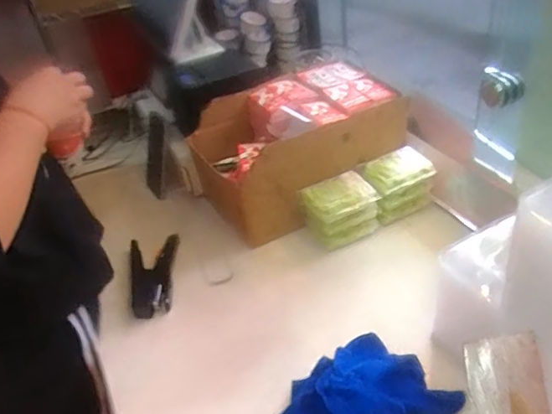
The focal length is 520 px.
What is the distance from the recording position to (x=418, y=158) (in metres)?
0.86

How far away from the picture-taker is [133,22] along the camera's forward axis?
121.9 cm

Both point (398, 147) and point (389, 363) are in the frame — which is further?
point (398, 147)

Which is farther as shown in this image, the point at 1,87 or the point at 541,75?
the point at 1,87

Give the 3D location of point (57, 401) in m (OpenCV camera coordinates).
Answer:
(-0.334, 0.298, 0.812)

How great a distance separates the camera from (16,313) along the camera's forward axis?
749mm

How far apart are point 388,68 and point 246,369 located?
70.3 cm

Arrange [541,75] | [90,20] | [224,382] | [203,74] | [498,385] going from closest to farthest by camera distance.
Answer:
[498,385], [541,75], [224,382], [203,74], [90,20]

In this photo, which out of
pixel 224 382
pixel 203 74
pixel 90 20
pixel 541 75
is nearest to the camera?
pixel 541 75

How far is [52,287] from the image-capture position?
29.10 inches

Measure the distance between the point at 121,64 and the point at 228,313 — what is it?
85.3cm

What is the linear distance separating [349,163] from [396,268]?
205mm

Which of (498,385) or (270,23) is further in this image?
(270,23)

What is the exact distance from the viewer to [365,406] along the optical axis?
577 mm

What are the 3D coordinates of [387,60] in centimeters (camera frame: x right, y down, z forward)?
(23.6, -30.9, 108.6)

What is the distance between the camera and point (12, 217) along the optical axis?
62.0 cm

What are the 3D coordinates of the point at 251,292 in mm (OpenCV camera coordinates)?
(-38, 134, 817)

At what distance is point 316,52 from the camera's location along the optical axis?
1.04 meters

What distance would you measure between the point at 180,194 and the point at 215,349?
14.99 inches

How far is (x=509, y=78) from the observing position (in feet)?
2.08

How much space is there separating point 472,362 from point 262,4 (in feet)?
2.97

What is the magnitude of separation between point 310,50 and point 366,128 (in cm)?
28.3

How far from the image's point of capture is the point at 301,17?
1.01 metres
